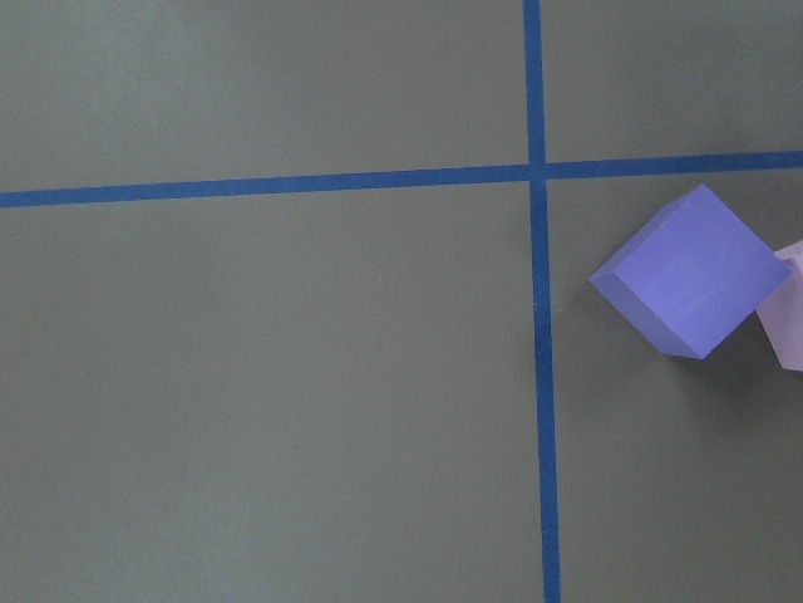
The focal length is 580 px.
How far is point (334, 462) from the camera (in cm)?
36.0
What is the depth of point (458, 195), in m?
0.356
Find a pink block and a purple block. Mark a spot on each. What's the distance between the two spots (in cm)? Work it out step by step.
Pink block: pixel (782, 310), depth ≈ 30.8 cm
Purple block: pixel (695, 270), depth ≈ 28.3 cm
Difference in the image plane ≈ 6.2 cm
Depth difference = 30.8 - 28.3 = 2.5 cm
Distance = √(difference in the image plane² + depth difference²) = √(6.2² + 2.5²) = 6.7 cm
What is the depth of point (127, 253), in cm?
37.4
